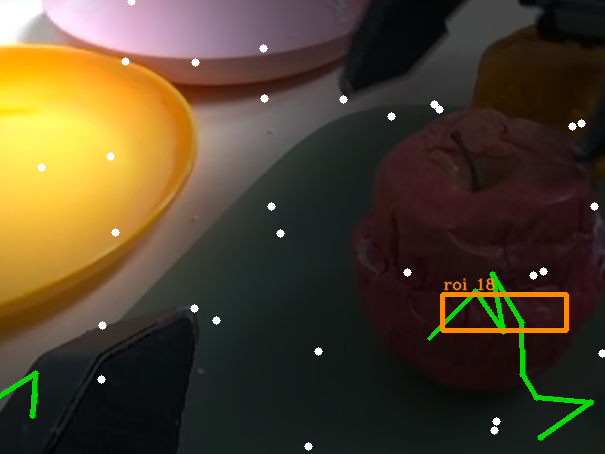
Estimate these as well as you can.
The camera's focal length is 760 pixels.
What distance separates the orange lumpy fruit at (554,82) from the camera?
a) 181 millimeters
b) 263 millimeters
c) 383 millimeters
b

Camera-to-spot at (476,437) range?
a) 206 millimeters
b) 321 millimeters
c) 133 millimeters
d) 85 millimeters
a

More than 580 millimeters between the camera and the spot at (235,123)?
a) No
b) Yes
a

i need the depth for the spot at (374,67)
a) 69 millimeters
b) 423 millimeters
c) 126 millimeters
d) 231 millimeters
d

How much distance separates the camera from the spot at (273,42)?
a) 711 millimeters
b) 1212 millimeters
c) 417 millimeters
c

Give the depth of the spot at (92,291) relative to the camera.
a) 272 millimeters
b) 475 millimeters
a

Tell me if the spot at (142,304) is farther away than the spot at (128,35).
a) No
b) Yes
a

